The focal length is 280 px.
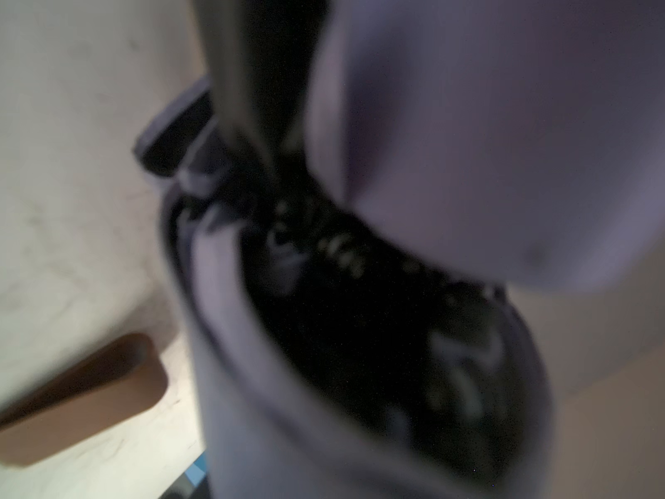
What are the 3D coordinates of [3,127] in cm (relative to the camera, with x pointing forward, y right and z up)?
(4.2, -5.6, 1.9)

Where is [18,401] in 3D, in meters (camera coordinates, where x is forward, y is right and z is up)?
(0.067, -0.080, -0.036)

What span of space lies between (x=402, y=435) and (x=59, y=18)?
99 millimetres

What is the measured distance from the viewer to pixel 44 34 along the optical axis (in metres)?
0.041

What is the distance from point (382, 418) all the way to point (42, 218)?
8.3 centimetres

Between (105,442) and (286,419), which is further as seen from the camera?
(105,442)

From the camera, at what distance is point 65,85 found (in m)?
0.046

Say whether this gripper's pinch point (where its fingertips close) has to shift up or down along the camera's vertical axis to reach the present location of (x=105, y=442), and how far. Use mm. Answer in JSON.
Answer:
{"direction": "down", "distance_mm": 26}

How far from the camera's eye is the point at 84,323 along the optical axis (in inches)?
2.79

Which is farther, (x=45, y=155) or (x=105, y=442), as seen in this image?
(x=105, y=442)

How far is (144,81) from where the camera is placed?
0.175 feet

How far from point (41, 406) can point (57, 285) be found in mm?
33

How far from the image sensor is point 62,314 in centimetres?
6.5

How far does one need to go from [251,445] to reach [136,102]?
0.073 m

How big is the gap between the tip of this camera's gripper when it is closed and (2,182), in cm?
9.6

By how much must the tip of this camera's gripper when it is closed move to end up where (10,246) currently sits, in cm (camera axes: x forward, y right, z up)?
(-4.6, -6.1, 4.8)

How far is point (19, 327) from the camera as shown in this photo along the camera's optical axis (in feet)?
0.192

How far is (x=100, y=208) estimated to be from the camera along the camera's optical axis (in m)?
0.060

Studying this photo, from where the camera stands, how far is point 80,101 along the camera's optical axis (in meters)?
0.048

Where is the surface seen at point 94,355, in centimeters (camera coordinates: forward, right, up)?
(7.8, -7.0, -2.9)

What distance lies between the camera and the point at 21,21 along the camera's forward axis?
0.127ft

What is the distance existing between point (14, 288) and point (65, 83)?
0.041 meters

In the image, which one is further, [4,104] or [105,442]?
[105,442]
